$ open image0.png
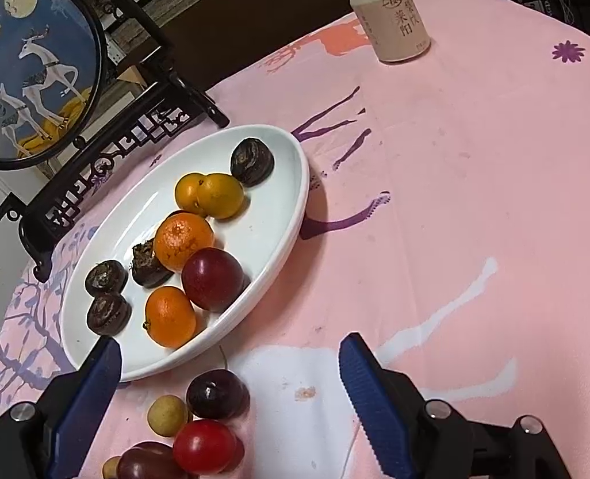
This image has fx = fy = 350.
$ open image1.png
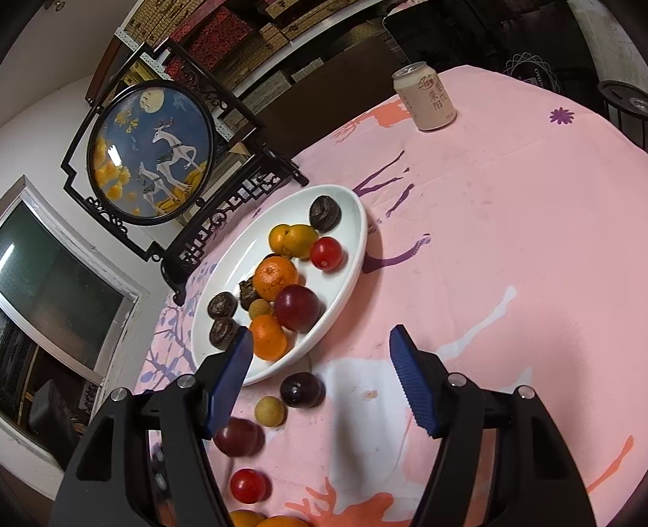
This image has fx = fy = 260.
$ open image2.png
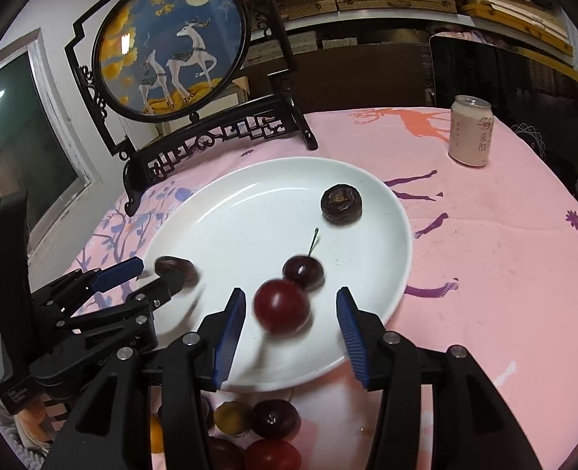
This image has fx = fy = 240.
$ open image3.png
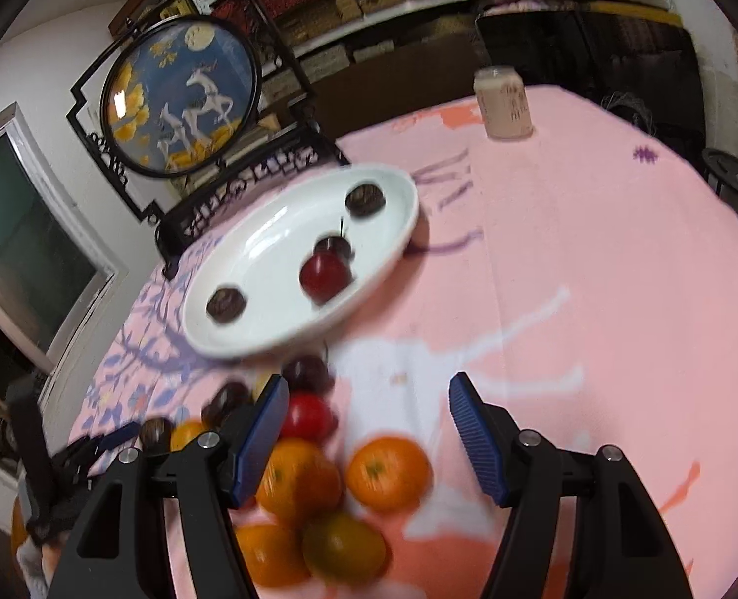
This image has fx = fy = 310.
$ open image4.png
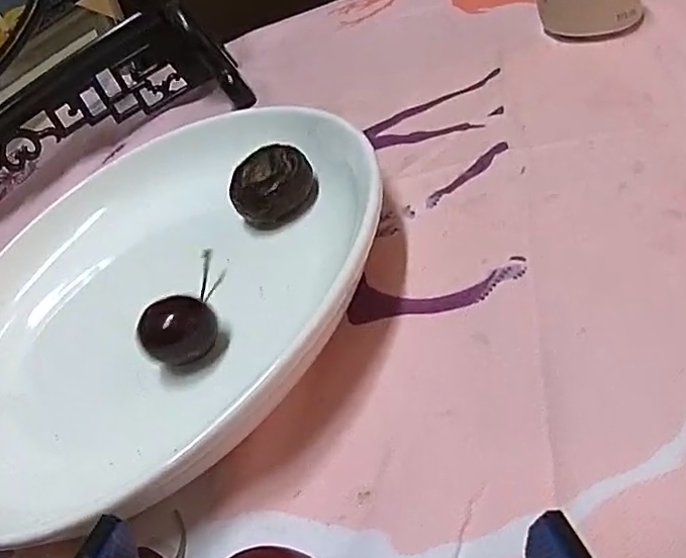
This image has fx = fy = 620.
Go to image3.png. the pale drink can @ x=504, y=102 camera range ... 27.8 centimetres
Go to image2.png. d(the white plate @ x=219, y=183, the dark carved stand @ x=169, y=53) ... 27.6 centimetres
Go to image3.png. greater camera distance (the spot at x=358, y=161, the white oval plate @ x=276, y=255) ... the spot at x=358, y=161
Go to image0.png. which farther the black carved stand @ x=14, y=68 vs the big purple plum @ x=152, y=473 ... the black carved stand
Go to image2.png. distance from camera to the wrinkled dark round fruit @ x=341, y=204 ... 21.1 centimetres
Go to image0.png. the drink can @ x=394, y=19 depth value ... 29.1 centimetres
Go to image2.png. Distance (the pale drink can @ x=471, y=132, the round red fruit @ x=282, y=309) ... 30.1 centimetres
